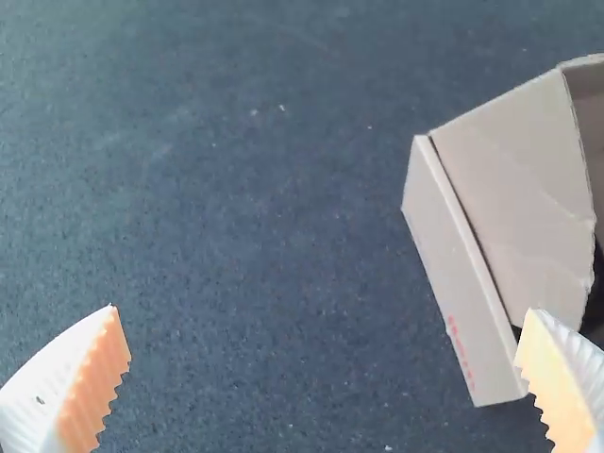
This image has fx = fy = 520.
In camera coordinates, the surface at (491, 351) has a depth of 23cm.
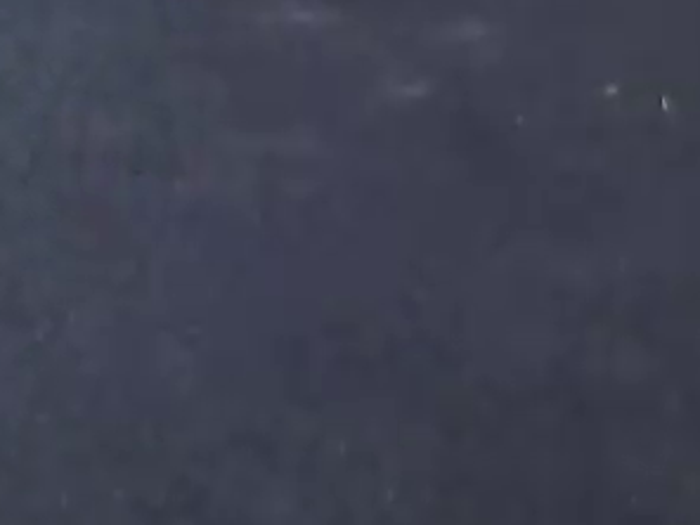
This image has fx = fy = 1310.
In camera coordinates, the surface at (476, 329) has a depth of 39cm.
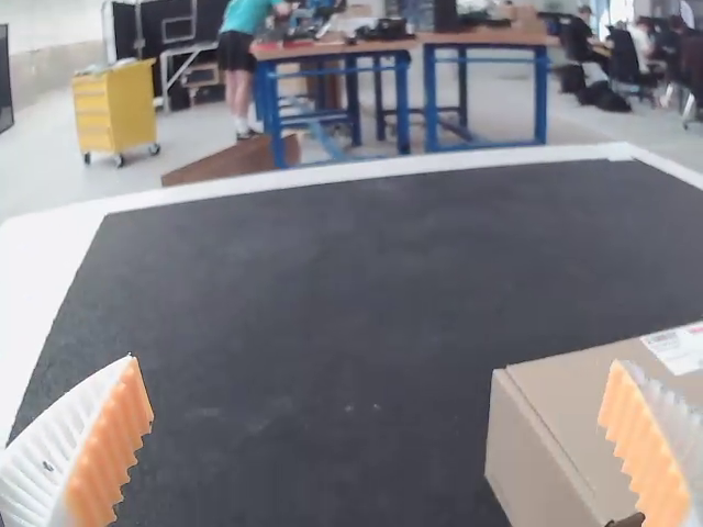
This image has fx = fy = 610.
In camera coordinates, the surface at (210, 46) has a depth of 661cm.
